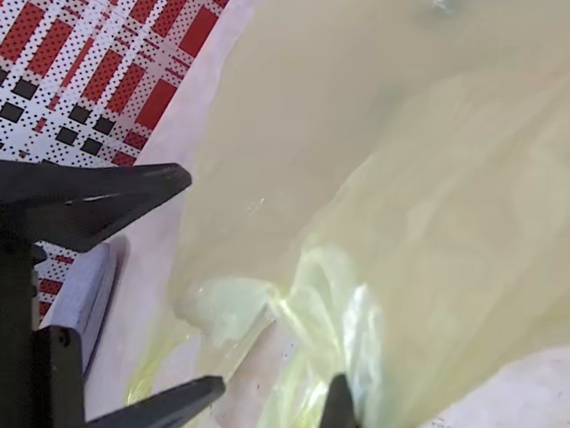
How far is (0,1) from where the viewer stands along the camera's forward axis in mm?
605

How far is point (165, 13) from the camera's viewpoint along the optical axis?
70.4 cm

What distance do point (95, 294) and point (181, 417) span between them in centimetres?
42.2

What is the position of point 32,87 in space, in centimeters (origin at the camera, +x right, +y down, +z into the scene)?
(-30.6, -15.1, 66.4)

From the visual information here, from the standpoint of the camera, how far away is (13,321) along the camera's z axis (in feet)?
0.761

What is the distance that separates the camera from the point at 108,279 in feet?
1.997

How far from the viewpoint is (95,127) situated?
0.724m

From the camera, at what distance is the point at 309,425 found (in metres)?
0.166

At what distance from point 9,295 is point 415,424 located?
0.198 m

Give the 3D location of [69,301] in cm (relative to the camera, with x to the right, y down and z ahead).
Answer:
(-22.5, 8.1, 60.7)

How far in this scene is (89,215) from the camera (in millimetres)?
250

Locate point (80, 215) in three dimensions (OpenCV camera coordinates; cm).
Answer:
(-9.0, -0.2, 24.9)

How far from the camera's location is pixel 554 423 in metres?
0.267

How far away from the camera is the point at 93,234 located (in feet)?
0.860
